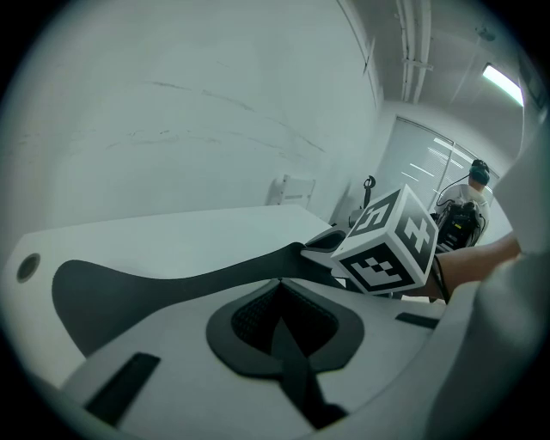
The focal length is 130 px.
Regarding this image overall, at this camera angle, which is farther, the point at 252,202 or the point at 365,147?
the point at 365,147

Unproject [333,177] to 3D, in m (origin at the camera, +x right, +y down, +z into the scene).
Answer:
(0.591, -0.405, 1.194)

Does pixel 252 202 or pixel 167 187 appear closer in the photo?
pixel 167 187

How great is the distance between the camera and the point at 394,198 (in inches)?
3.62

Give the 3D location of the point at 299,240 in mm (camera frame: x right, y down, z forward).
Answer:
(61, 55, 312)

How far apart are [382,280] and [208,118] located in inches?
19.88

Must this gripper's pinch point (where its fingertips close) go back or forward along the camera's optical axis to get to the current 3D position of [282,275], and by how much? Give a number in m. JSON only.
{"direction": "forward", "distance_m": 0.085}

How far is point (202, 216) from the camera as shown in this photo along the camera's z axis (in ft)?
0.901

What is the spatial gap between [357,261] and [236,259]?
17.6 centimetres

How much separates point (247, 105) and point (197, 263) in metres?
0.490

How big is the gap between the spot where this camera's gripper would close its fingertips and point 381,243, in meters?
0.085

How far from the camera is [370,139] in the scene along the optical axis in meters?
1.591

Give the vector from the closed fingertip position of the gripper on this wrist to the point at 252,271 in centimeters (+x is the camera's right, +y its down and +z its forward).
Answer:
(-4.3, 3.1, 8.2)

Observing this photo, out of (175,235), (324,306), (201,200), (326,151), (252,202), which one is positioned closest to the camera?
(324,306)

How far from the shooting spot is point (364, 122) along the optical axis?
112.2 cm

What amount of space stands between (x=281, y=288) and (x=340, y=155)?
4.311ft

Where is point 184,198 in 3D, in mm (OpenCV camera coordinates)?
(-298, -63, 375)

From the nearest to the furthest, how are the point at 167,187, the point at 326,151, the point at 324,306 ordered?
the point at 324,306, the point at 167,187, the point at 326,151

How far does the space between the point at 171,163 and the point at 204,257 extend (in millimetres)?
306

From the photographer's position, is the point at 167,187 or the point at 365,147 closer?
the point at 167,187

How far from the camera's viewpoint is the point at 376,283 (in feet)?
0.313

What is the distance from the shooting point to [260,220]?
13.41 inches

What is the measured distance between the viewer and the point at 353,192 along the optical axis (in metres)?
1.993

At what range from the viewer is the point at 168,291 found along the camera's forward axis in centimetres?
12.1

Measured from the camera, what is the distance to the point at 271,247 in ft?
0.846

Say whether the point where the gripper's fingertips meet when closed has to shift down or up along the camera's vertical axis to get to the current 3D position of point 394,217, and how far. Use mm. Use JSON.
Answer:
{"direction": "up", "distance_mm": 53}

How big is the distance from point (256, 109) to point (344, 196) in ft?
6.273
